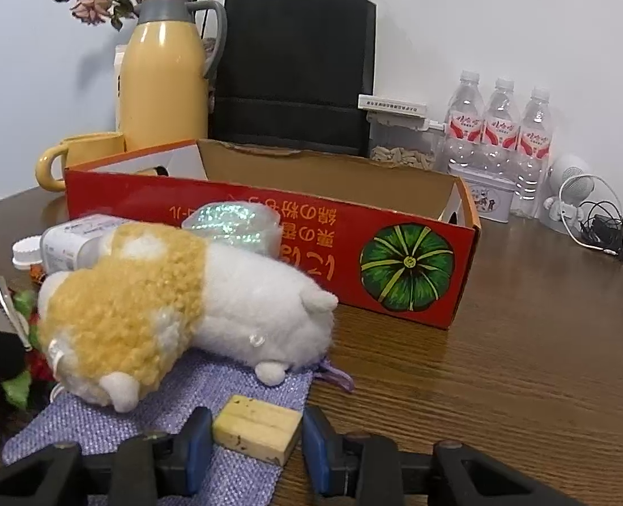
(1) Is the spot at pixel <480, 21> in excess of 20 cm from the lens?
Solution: Yes.
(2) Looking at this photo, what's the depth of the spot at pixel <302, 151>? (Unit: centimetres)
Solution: Approx. 48.6 cm.
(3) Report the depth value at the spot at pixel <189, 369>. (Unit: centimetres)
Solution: Approx. 18.4 cm.
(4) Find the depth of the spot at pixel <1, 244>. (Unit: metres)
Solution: Approx. 0.339 m.
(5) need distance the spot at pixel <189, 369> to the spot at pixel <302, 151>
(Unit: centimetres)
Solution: Approx. 35.1 cm.
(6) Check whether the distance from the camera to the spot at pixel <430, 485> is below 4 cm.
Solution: No.
